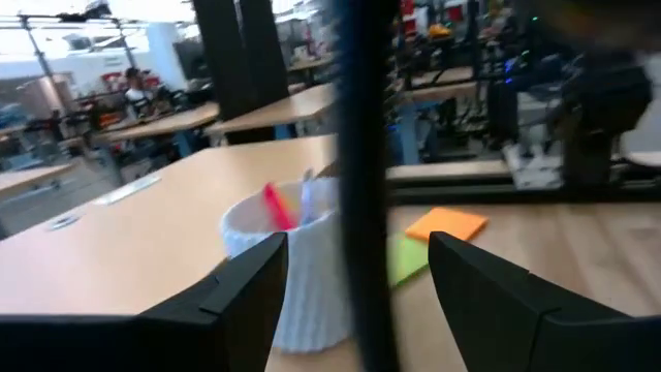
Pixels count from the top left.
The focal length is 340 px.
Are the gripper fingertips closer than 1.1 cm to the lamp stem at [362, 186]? Nope.
